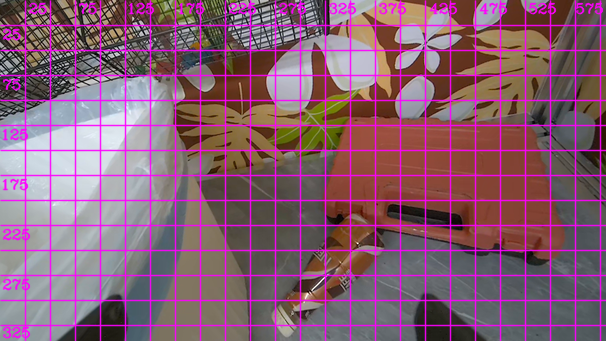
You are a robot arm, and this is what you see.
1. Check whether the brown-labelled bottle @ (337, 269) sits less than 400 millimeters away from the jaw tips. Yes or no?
yes
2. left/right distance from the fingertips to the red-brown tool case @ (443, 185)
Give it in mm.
right 236 millimeters
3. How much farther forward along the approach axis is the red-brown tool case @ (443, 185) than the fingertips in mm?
254 millimeters
